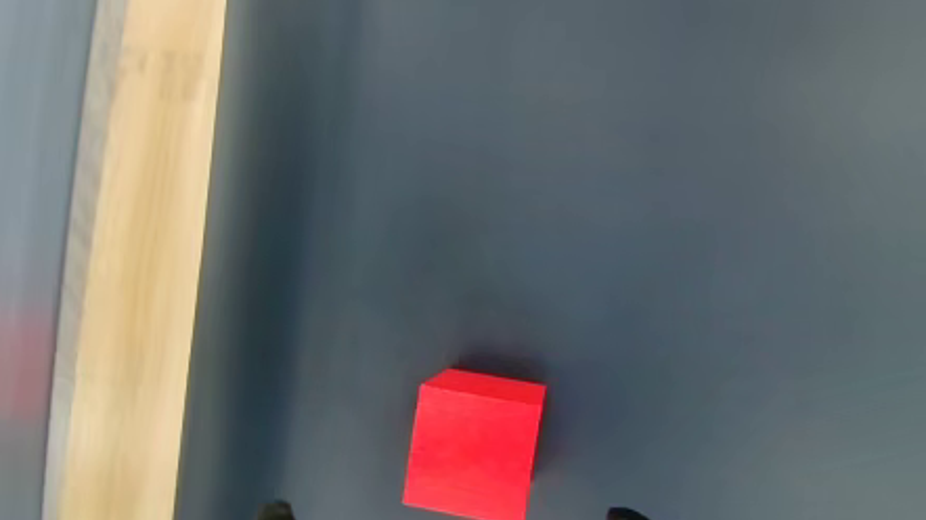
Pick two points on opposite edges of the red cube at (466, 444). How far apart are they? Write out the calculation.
Physical span ≈ 3.5 cm
Edges: (412, 435), (534, 456)
Span in the image = √((534 - 412)² + (456 - 435)²) = 124 px
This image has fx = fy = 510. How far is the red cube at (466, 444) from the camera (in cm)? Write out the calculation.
Depth = focal length × physical span / span in the image = 510 × 3.5 / 124 = 14.4 cm
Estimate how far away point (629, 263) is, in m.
0.177
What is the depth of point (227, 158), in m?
0.180
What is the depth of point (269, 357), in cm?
18.7
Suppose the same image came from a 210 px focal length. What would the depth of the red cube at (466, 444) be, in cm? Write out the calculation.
Depth = focal length × physical span / span in the image = 210 × 3.5 / 124 = 5.9 cm
